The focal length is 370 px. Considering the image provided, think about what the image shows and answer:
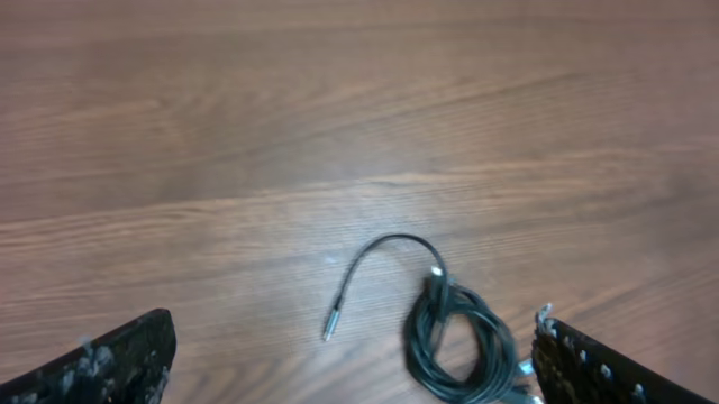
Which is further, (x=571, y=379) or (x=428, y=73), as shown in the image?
(x=428, y=73)

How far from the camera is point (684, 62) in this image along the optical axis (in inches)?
21.12

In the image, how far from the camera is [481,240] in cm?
39.5

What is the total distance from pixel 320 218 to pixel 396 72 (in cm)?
21.0

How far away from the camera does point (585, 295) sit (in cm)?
39.4

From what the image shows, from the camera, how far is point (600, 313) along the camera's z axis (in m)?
0.389

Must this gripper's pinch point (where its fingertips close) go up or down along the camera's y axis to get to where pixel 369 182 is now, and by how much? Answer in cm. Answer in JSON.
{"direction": "up", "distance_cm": 5.6}

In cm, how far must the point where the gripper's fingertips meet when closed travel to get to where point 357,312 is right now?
26.7

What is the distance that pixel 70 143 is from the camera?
1.191ft

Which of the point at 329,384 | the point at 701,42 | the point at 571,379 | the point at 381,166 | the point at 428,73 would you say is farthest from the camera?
the point at 701,42

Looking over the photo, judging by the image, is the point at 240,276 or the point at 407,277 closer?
the point at 240,276

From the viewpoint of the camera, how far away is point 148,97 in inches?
15.41

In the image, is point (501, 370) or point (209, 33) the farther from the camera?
point (209, 33)

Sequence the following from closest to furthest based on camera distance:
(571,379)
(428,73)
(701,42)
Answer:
(571,379)
(428,73)
(701,42)

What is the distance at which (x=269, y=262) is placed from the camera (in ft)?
1.165

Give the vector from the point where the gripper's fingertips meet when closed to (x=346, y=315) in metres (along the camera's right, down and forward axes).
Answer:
(-0.013, 0.075, 0.254)

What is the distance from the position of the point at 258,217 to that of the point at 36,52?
30.4cm

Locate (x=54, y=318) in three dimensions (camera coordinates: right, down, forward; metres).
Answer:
(-0.265, 0.100, 0.313)

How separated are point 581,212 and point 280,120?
1.195 ft

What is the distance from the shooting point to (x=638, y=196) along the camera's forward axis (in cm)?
44.6

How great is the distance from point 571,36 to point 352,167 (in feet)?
1.273

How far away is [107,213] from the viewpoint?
13.65 inches

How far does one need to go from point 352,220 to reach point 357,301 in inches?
3.22

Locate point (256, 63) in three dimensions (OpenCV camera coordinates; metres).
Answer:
(-0.121, -0.163, 0.425)

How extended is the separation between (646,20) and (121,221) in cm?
75.9

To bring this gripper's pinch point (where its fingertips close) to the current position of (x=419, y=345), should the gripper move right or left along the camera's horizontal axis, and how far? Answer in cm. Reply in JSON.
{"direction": "right", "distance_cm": 5.5}

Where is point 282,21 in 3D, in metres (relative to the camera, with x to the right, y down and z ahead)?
(-0.097, -0.224, 0.450)
